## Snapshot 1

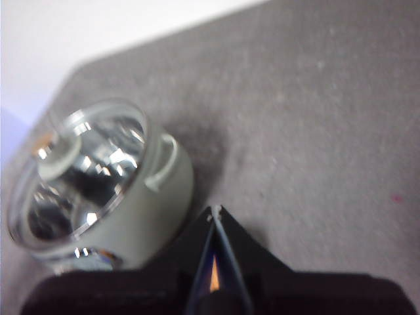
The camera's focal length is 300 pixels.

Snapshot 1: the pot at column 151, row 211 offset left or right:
Left by 7.8 cm
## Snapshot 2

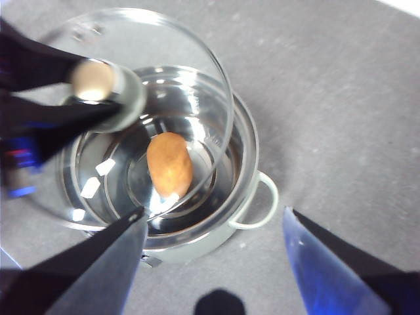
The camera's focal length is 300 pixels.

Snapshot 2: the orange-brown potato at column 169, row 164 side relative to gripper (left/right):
Left
